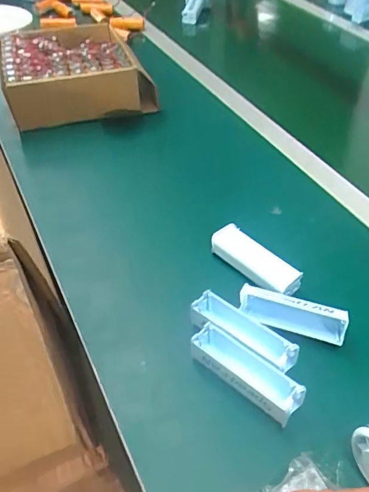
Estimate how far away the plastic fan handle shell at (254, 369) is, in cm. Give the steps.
Endpoints: (196, 332), (296, 409)
Real size ≈ 10.6 cm
Size in pixels = √((296 − 196)² + (409 − 332)²) = 126 px
Focal length ≈ 440 px
Distance = focal length × real size / size in pixels = 440 × 10.6 / 126 = 37.0 cm
